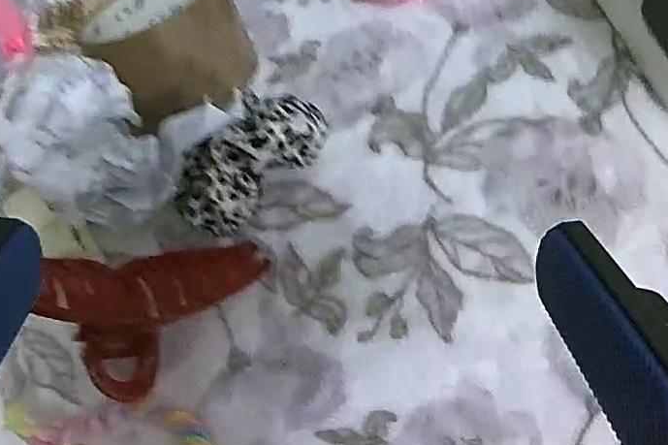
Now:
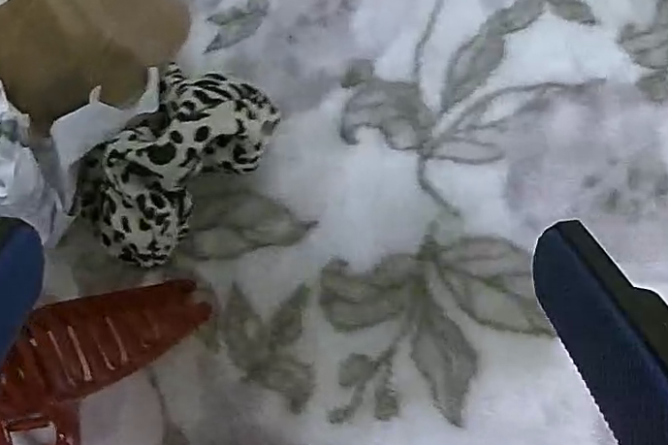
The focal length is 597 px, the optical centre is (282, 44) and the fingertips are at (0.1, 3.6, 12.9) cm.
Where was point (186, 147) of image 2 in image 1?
[277, 139]
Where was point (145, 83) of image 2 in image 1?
[232, 99]
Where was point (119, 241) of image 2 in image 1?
[209, 210]
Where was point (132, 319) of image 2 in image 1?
[207, 270]
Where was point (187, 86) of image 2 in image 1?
[272, 100]
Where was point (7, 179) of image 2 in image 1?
[136, 158]
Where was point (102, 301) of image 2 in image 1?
[184, 257]
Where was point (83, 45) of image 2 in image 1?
[182, 69]
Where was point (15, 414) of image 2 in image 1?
[106, 343]
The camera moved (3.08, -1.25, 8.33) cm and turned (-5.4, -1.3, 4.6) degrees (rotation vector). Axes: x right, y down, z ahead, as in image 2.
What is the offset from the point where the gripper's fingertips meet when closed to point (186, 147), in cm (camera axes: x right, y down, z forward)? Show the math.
In image 1: (277, 139)
Lens distortion: small
Corrected for the turn = (277, 139) rotated by (5.4, 1.3, -4.6) degrees = (296, 82)
Parallax in x = 296 − 186 = 110 px
Pixels from centre = 296 − 282 = 14 px
Depth = (focal length × move right − pixels from centre × move ahead) / parallax = (597 × 3.08 − 14 × 8.33) / 110 = (1838.76 − 116.62) / 110 = 1722.14 / 110 = 15.7 cm
Right of the camera = (x − centre x) × depth / focal length = (186 − 282) × 15.7 / 597 = -2.5 cm
Down from the camera = (y − centre y) × depth / focal length = (147 − 44) × 15.7 / 597 = 2.7 cm
From the fingertips = (right, down, depth) − fingertips = (-2.5, 2.7, 15.7) − (0.1, 3.6, 12.9) = (-2.6, -0.9, 2.8) cm
If I closed now, would that point be between the fingertips? no
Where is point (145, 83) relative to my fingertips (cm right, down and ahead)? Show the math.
In image 1: (232, 99)
Lens distortion: small
Corrected for the turn = (232, 99) rotated by (5.4, 1.3, -4.6) degrees = (248, 46)
Parallax in x = 248 − 145 = 103 px
Pixels from centre = 248 − 282 = -34 px
Depth = (focal length × move right − pixels from centre × move ahead) / parallax = (597 × 3.08 − (-34) × 8.33) / 103 = (1838.76 − (-283.22)) / 103 = 2121.98 / 103 = 20.6 cm
Right of the camera = (x − centre x) × depth / focal length = (145 − 282) × 20.6 / 597 = -4.7 cm
Down from the camera = (y − centre y) × depth / focal length = (83 − 44) × 20.6 / 597 = 1.3 cm
From the fingertips = (right, down, depth) − fingertips = (-4.7, 1.3, 20.6) − (0.1, 3.6, 12.9) = (-4.8, -2.3, 7.7) cm
If I closed now, would that point be between the fingertips? no
